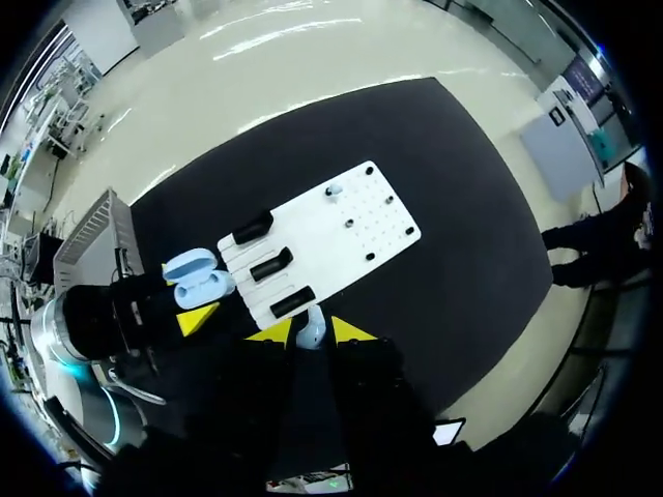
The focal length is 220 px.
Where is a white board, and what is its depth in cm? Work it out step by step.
Pixel: (342, 222)
Edges: (293, 199), (344, 288)
Apparent span = √((344 - 293)² + (288 - 199)²) = 103 px
True span ≈ 15.8 cm
Distance = focal length · true span / apparent span = 220 · 15.8 / 103 = 33.7 cm
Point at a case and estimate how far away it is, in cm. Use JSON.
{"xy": [198, 275], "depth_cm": 15.3}
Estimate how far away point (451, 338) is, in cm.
30.8
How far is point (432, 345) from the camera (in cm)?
30.6
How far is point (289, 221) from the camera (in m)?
0.335
